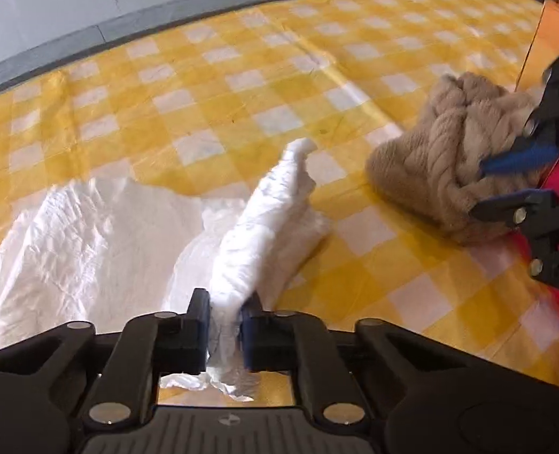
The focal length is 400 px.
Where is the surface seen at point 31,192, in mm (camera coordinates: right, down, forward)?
(-163, -22, 226)

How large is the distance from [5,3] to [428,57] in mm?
1395

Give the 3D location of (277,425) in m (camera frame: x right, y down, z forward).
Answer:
(0.001, 0.033, 0.061)

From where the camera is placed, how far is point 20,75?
3.470ft

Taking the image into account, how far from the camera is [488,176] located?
0.198 metres

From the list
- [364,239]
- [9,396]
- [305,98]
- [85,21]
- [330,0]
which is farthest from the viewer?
[85,21]

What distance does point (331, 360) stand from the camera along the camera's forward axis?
3.16 inches

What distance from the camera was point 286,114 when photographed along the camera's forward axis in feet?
0.900

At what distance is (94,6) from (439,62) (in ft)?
4.421

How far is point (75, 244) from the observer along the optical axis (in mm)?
186

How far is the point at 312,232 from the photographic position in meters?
0.199

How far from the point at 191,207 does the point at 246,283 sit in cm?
8.4

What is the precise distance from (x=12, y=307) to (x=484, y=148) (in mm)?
264

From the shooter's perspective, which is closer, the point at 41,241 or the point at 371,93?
the point at 41,241

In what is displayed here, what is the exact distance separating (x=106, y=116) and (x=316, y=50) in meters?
0.189

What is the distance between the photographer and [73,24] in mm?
1181

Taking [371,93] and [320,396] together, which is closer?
[320,396]

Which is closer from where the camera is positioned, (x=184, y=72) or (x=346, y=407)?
(x=346, y=407)

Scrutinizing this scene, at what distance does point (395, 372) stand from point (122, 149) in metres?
0.232

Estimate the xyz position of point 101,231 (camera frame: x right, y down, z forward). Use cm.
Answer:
(-9.1, 0.3, 19.0)

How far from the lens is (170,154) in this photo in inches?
9.77

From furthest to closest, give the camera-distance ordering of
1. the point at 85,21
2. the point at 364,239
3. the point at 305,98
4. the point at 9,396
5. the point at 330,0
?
the point at 85,21
the point at 330,0
the point at 305,98
the point at 364,239
the point at 9,396

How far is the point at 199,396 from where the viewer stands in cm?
15.5
